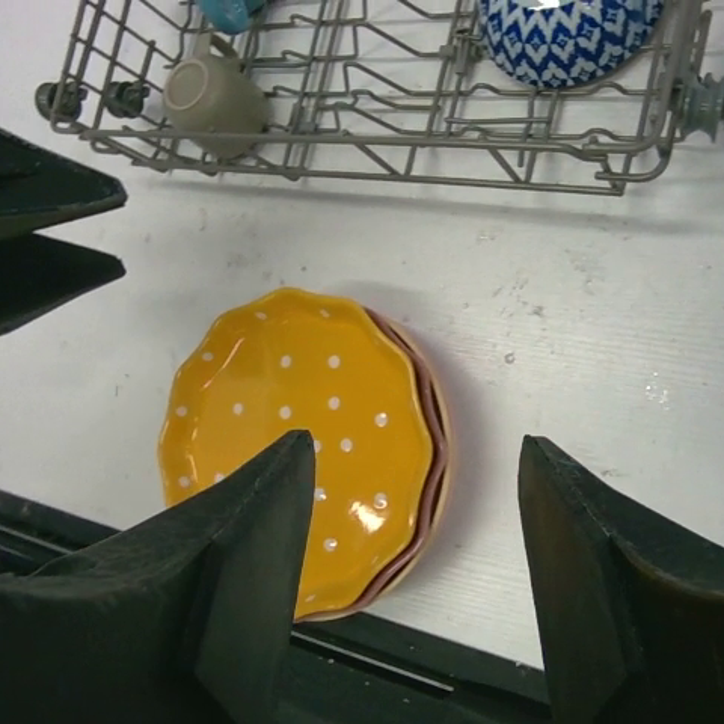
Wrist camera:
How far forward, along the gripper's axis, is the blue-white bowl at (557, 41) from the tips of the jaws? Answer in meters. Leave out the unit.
0.305
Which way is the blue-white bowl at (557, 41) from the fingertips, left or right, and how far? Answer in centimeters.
right by 8.0
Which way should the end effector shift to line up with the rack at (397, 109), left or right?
left
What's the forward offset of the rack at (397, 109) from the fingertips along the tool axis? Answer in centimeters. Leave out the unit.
35.6
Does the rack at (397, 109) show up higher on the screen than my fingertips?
yes
